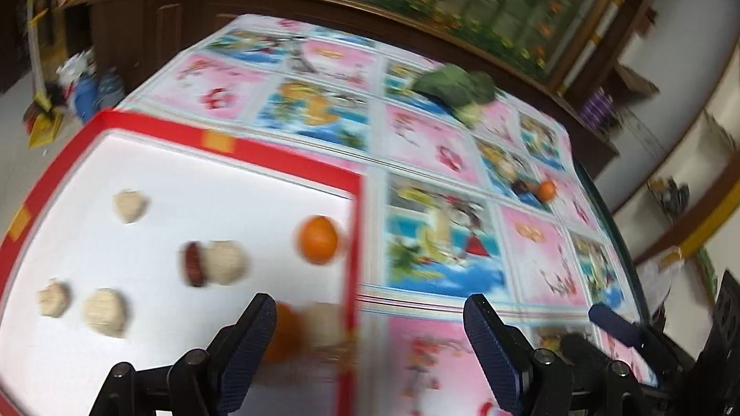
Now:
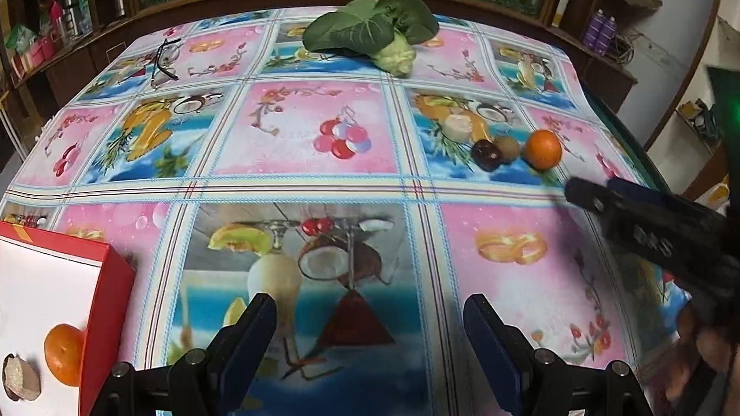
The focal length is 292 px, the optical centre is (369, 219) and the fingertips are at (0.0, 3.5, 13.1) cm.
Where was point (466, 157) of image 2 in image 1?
[507, 185]
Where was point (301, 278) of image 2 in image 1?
[451, 222]
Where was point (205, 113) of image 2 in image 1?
[357, 112]
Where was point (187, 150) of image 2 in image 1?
[359, 135]
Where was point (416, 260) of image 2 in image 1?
[494, 227]
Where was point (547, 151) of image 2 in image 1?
[548, 193]
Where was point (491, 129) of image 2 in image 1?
[518, 173]
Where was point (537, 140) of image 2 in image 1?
[544, 186]
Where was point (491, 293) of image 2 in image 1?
[523, 248]
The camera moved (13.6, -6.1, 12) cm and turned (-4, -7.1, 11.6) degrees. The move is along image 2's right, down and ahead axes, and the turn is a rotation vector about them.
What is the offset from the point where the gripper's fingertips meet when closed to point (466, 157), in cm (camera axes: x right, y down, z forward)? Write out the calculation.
In image 1: (507, 185)
Lens distortion: too large to triangulate
Depth ≈ 19.5 cm
Right of the camera ≈ 6.8 cm
Down from the camera ≈ -4.4 cm
From the fingertips = (right, down, depth) − fingertips = (6.8, -4.4, 19.5) − (0.0, 3.5, 13.1) = (6.8, -7.9, 6.4) cm
Between the fingers? no
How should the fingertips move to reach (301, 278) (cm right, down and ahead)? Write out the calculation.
In image 1: (451, 222)
Lens distortion: small
With the camera's turn undone = (451, 222) rotated by (4, 7.1, -11.6) degrees = (489, 180)
Disparity in x = 489 − 301 = 188 px
Pixels from centre = 489 − 369 = 120 px
Depth = (focal length × move right − pixels from centre × move ahead) ÷ disparity = (292 × 13.6 − 120 × 12) ÷ 188 = (3971.2 − 1440) ÷ 188 = 2531.2 ÷ 188 = 13.5 cm
Right of the camera ≈ -3.3 cm
Down from the camera ≈ 2.8 cm
From the fingertips = (right, down, depth) − fingertips = (-3.3, 2.8, 13.5) − (0.0, 3.5, 13.1) = (-3.3, -0.7, 0.4) cm
Between the fingers? maybe
